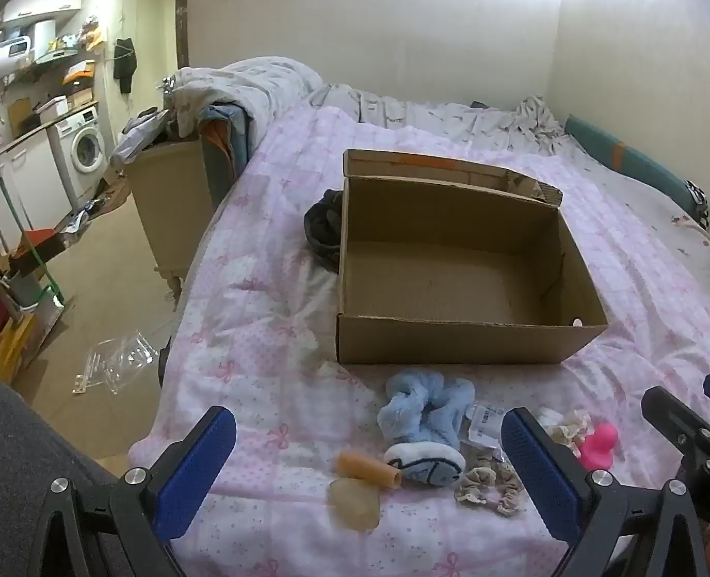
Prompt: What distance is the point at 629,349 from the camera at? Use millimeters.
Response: It's roughly 322 mm from the lens.

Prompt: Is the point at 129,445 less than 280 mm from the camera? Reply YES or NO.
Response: NO

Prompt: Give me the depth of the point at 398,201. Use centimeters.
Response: The point at 398,201 sits about 36.7 cm away.

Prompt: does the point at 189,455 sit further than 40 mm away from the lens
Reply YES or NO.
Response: YES

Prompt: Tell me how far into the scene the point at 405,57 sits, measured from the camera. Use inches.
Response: I'd say 53.3 in.

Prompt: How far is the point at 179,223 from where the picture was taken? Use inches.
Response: The point at 179,223 sits about 33.8 in away.

